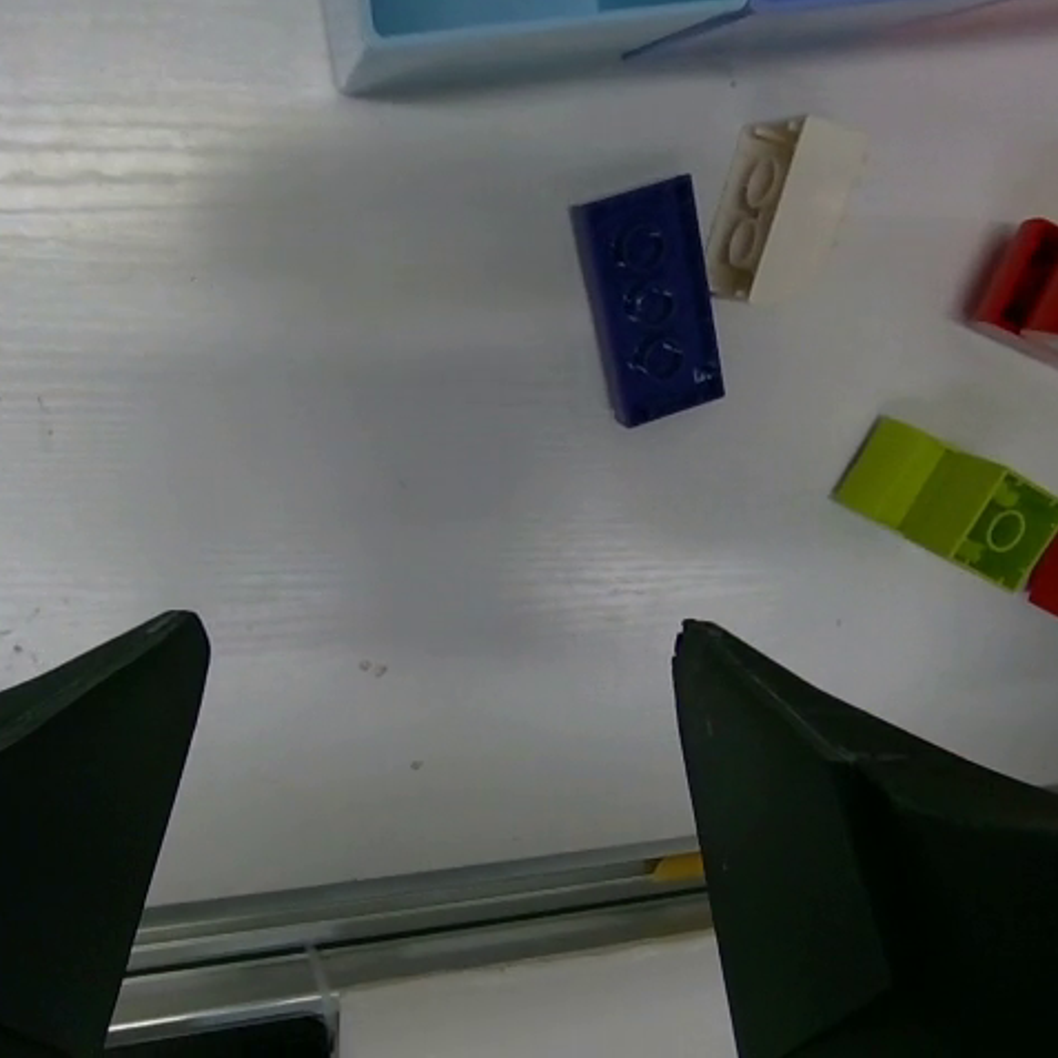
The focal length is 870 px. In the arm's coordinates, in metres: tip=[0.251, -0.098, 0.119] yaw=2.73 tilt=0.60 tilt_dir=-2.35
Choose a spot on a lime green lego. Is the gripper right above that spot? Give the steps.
Lime green lego: pixel (954, 502)
Spot straight below the gripper: (352, 475)
Error right in the image ≈ 0.179 m
Error up in the image ≈ -0.010 m
Image right, in the arm's axes = (cos(yaw), sin(yaw)) = (cos(2.73), sin(2.73)) = (-0.916, 0.400)
Image up, in the arm's axes = (-sin(yaw), cos(yaw)) = (-0.400, -0.916)
Move = error right * image right + error up * image up = 0.179 * (-0.916, 0.400) + (-0.010) * (-0.400, -0.916) = (-0.160, 0.081) m
Target = tip + move = (0.251, -0.098) + (-0.160, 0.081) = (0.091, -0.017) m
Distance to move = sqrt((-0.160)^2 + 0.081^2) = 0.179 m
Lined up (within 0.02 m)? 0.179 >= 0.02, so no
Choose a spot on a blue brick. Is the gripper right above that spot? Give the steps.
Blue brick: pixel (637, 236)
Spot straight below the gripper: (352, 475)
Error right in the image ≈ 0.078 m
Error up in the image ≈ 0.066 m
Image right, in the arm's axes = (cos(yaw), sin(yaw)) = (cos(2.73), sin(2.73)) = (-0.916, 0.400)
Image up, in the arm's axes = (-sin(yaw), cos(yaw)) = (-0.400, -0.916)
Move = error right * image right + error up * image up = 0.078 * (-0.916, 0.400) + 0.066 * (-0.400, -0.916) = (-0.098, -0.029) m
Target = tip + move = (0.251, -0.098) + (-0.098, -0.029) = (0.153, -0.127) m
Distance to move = sqrt((-0.098)^2 + (-0.029)^2) = 0.102 m
Lined up (within 0.02 m)? 0.102 >= 0.02, so no
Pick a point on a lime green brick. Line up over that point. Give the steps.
Lime green brick: pixel (899, 458)
Spot straight below the gripper: (352, 475)
Error right in the image ≈ 0.172 m
Error up in the image ≈ 0.000 m
Image right, in the arm's axes = (cos(yaw), sin(yaw)) = (cos(2.73), sin(2.73)) = (-0.916, 0.400)
Image up, in the arm's axes = (-sin(yaw), cos(yaw)) = (-0.400, -0.916)
Move = error right * image right + error up * image up = 0.172 * (-0.916, 0.400) + 0.000 * (-0.400, -0.916) = (-0.158, 0.069) m
Target = tip + move = (0.251, -0.098) + (-0.158, 0.069) = (0.093, -0.029) m
Distance to move = sqrt((-0.158)^2 + 0.069^2) = 0.172 m
Lined up to begin with (within 0.02 m)? 0.172 >= 0.02, so no
